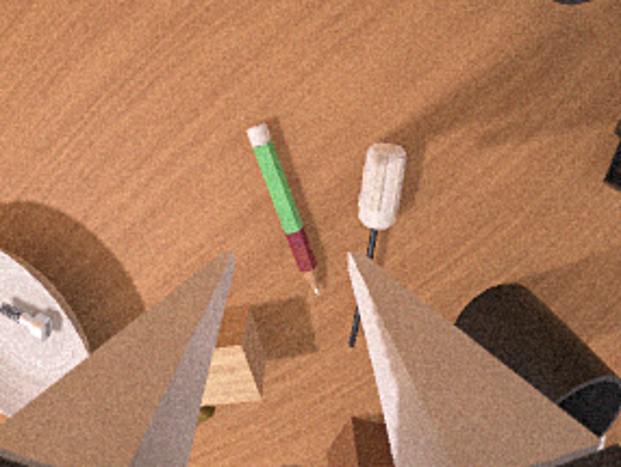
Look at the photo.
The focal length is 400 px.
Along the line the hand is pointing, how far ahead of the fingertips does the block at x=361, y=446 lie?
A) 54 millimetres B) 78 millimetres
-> A) 54 millimetres
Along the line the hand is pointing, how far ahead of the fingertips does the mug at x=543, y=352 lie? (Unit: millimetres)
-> 10 millimetres.
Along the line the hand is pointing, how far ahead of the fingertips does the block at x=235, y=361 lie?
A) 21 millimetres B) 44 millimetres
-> B) 44 millimetres
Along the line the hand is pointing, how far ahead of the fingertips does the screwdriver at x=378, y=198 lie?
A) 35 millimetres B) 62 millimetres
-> B) 62 millimetres
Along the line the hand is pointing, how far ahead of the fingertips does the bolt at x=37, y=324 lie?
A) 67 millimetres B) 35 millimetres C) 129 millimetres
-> A) 67 millimetres
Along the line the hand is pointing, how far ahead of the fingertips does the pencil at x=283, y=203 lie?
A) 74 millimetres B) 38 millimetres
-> A) 74 millimetres
